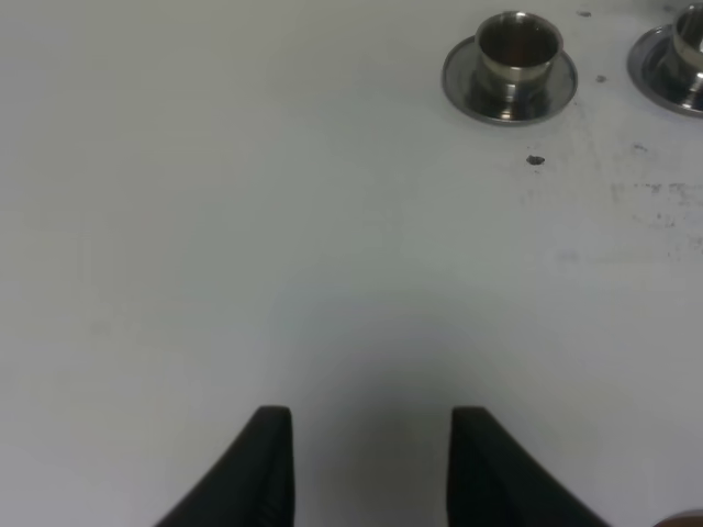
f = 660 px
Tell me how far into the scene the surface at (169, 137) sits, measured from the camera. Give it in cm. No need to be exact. 50 cm.
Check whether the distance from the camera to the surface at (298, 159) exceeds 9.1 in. yes
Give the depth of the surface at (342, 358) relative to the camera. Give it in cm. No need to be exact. It's 39 cm away.
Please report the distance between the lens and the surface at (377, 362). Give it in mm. It's roughly 387 mm from the lens.
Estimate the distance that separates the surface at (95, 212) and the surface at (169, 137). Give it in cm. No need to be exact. 8 cm or so.
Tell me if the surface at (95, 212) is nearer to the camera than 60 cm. yes
